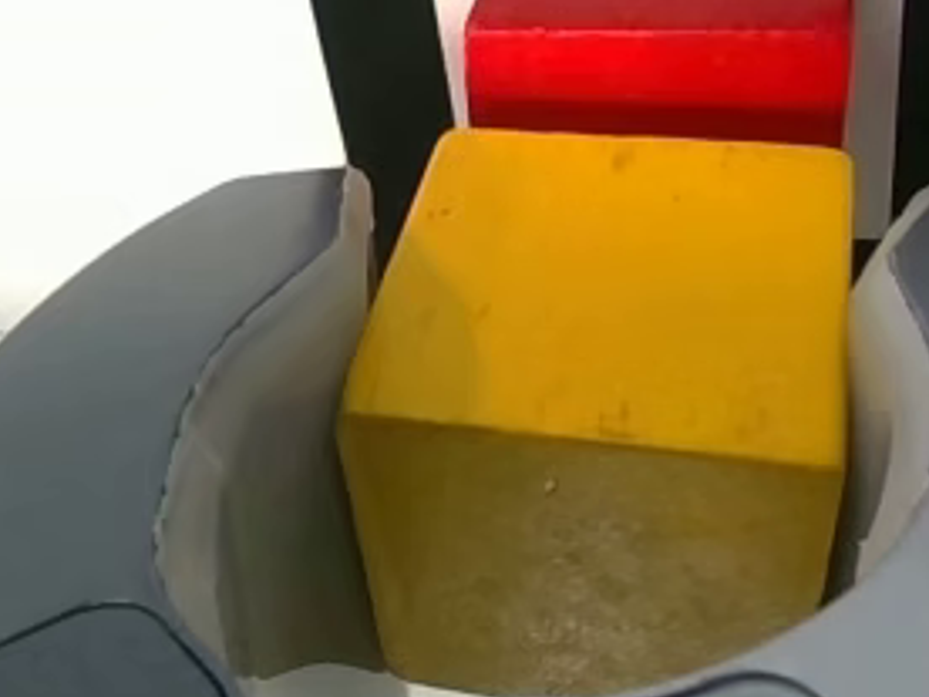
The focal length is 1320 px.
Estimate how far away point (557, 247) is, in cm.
12.0
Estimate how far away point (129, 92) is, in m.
0.207
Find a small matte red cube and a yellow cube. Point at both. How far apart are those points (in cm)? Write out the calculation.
Small matte red cube: pixel (641, 8), depth ≈ 13.9 cm
Yellow cube: pixel (597, 385), depth ≈ 10.8 cm
Gap in the image plane ≈ 3.9 cm
Depth gap = 13.9 − 10.8 = 3.1 cm
Total distance = √(gap in the image plane² + depth gap²) = √(3.9² + 3.1²) = 5.0 cm
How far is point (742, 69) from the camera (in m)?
0.134
